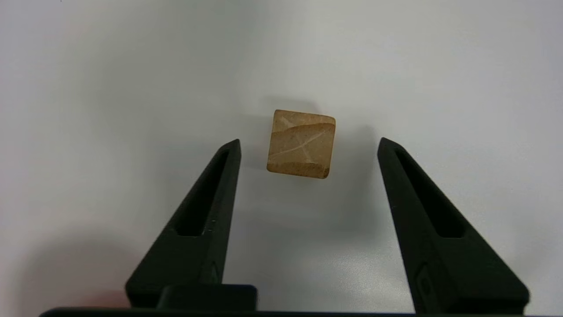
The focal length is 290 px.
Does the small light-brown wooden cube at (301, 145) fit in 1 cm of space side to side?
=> no
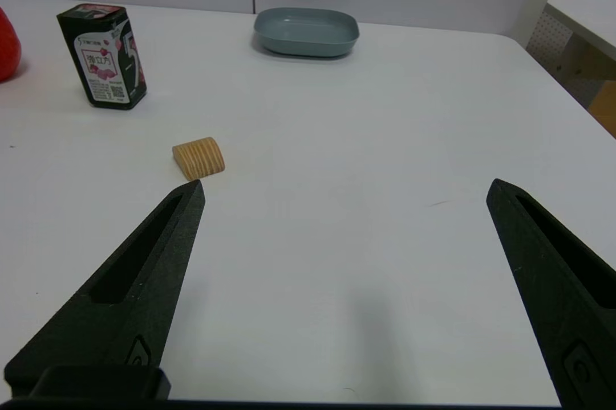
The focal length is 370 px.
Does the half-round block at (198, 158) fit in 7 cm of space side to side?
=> yes
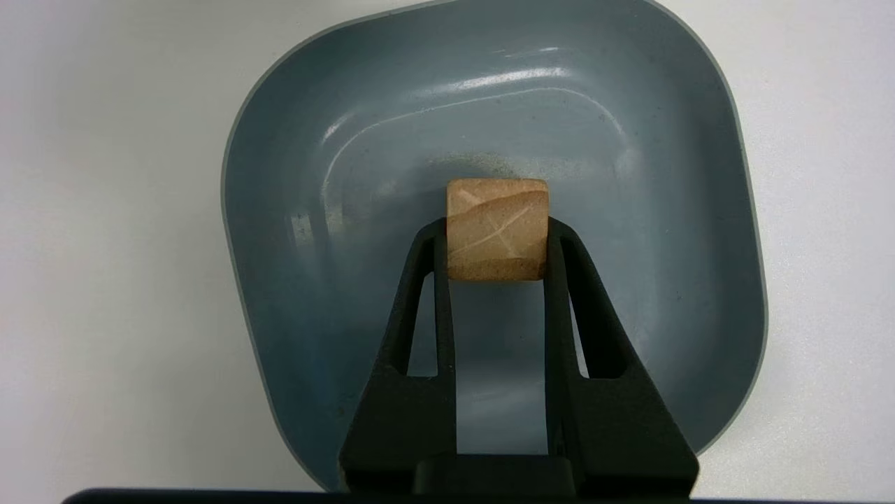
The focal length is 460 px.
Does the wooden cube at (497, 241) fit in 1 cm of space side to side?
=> no
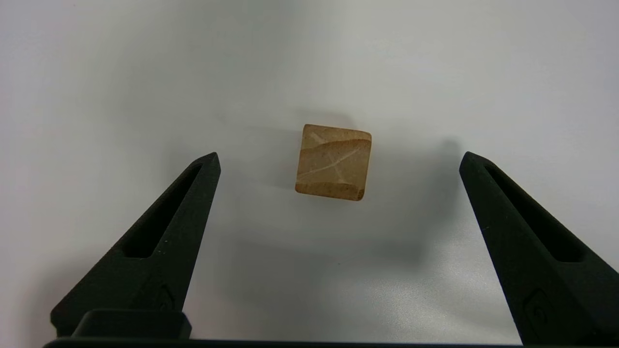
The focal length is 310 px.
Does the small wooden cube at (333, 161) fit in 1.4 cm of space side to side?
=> no
